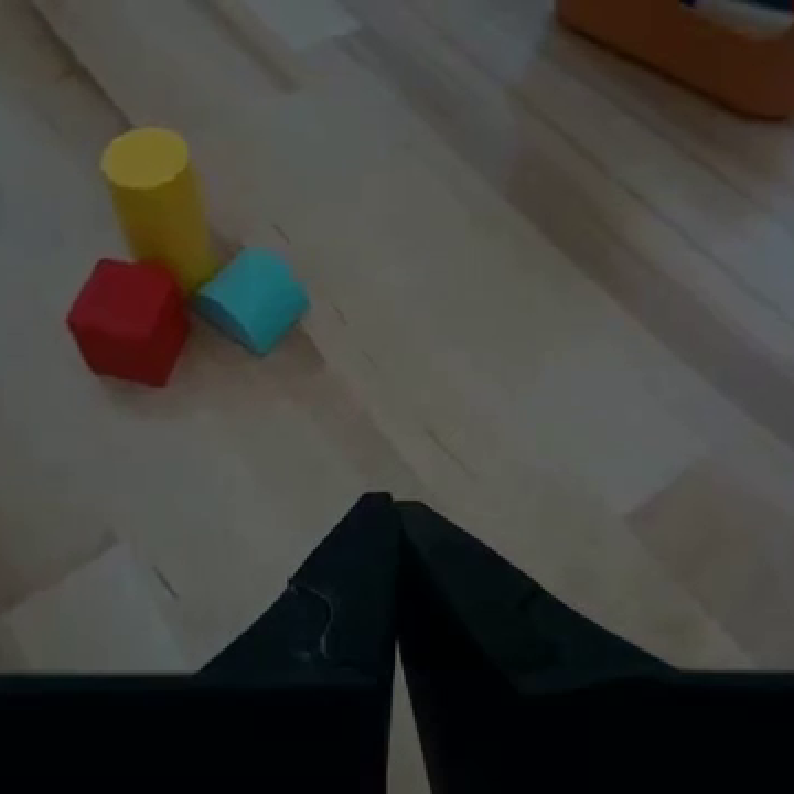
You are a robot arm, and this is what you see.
Question: Of the blue rounded block at column 252, row 301 or the red cube at column 131, row 309, which would a right-moving sweep hit last? Answer in JSON.
Answer: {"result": "the blue rounded block"}

Question: To keep a tool well away from the blue rounded block at column 252, row 301, on which side of the red cube at column 131, row 309 should it wait, right or left in the image? Answer in JSON.
Answer: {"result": "left"}

